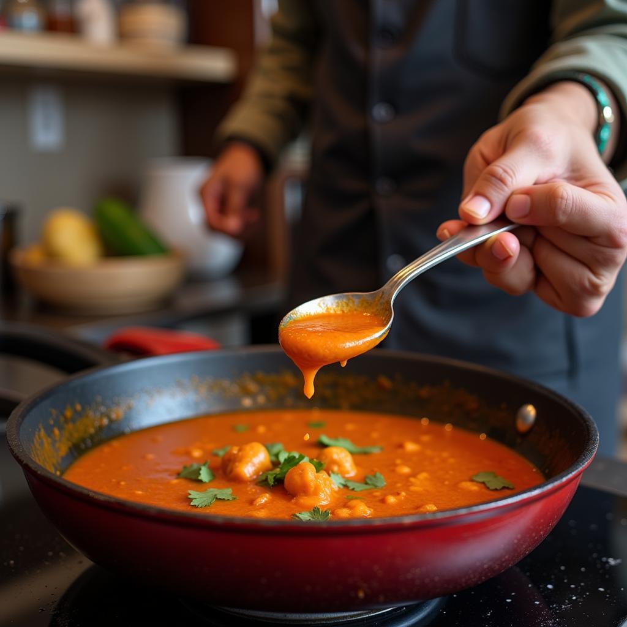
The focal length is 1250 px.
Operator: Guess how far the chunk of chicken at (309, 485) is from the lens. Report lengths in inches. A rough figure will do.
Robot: 26 inches
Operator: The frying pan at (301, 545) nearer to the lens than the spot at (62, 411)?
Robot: Yes
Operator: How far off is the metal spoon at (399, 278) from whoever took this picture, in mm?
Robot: 730 millimetres
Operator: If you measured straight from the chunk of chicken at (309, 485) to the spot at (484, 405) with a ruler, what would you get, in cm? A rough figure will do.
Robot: 16 centimetres
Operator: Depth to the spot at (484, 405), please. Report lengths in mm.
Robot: 785 millimetres
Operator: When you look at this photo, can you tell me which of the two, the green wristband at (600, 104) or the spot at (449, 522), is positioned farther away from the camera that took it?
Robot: The green wristband at (600, 104)
